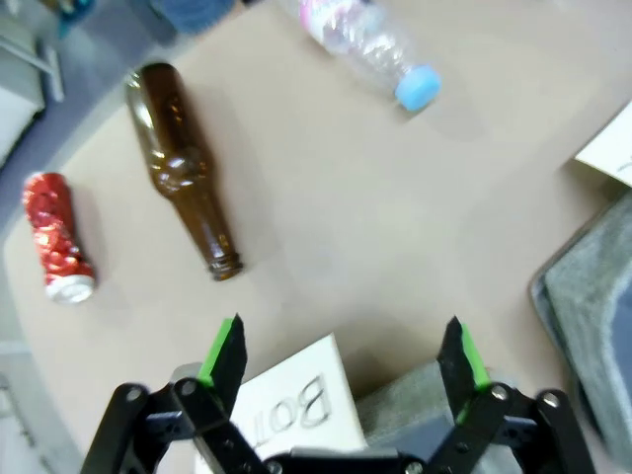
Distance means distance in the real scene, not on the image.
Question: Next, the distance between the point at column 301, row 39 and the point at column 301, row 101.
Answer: ~6.4cm.

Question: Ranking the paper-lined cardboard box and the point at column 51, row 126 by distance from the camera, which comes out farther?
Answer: Can't see any paper-lined cardboard box.

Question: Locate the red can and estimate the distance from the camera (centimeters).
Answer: column 58, row 238, 26.9cm

